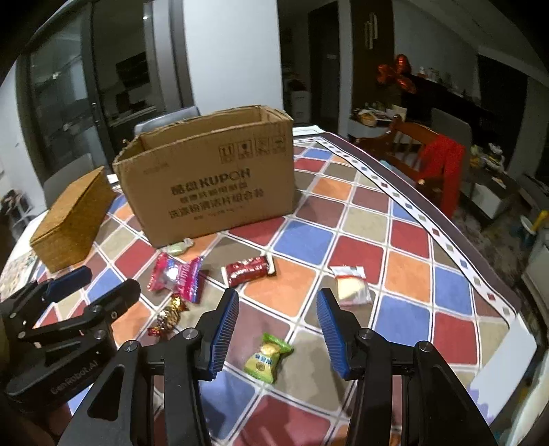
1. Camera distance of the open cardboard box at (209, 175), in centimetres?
~24.1 cm
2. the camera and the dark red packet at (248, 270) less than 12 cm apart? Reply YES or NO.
NO
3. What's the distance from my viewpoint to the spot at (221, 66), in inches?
~38.3 in
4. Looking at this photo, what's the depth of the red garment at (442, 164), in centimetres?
~50.6 cm
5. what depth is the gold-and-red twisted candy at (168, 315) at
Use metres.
~0.199 m
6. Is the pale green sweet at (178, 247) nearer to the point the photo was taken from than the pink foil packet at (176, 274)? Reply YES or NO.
NO
